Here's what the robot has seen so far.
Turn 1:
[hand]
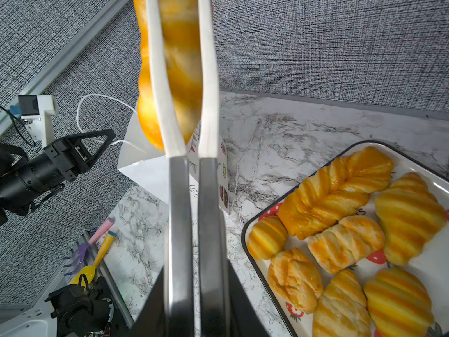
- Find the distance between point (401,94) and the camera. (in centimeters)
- 47.3 centimeters
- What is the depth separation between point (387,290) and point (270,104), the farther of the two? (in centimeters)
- 31.0 centimeters
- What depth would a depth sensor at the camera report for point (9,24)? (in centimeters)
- 37.5 centimeters
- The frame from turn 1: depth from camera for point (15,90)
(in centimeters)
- 41.5 centimeters
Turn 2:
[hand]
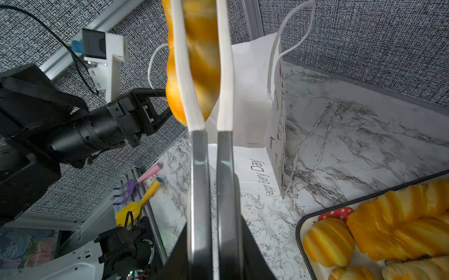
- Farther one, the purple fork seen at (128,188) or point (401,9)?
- The purple fork seen at (128,188)
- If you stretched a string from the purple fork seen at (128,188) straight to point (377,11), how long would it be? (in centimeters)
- 88.0 centimeters
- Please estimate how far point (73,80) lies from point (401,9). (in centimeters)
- 79.0 centimeters
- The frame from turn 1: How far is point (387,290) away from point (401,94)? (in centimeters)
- 39.1 centimeters
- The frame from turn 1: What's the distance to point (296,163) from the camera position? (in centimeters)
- 49.5 centimeters
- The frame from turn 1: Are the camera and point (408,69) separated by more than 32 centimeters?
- Yes
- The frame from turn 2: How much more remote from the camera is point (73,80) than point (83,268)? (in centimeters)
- 10.8 centimeters
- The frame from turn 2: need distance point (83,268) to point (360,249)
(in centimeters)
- 53.0 centimeters
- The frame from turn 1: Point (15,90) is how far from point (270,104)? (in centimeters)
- 71.7 centimeters
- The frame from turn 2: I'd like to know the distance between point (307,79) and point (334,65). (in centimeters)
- 8.7 centimeters
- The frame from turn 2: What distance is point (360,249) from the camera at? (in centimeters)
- 27.8 centimeters
